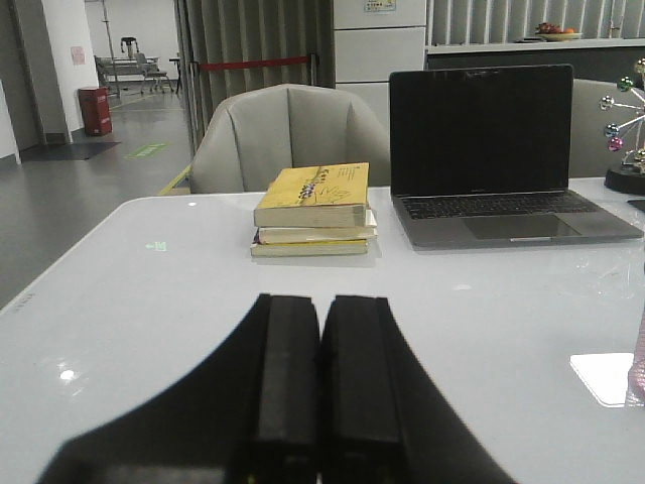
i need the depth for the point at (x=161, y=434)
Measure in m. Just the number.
0.063

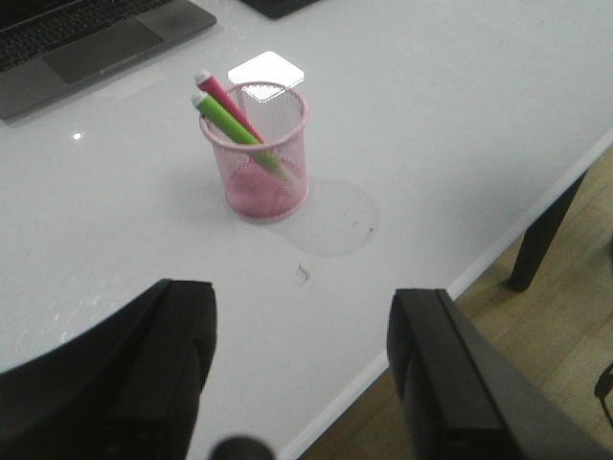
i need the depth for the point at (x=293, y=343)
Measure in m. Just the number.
0.365

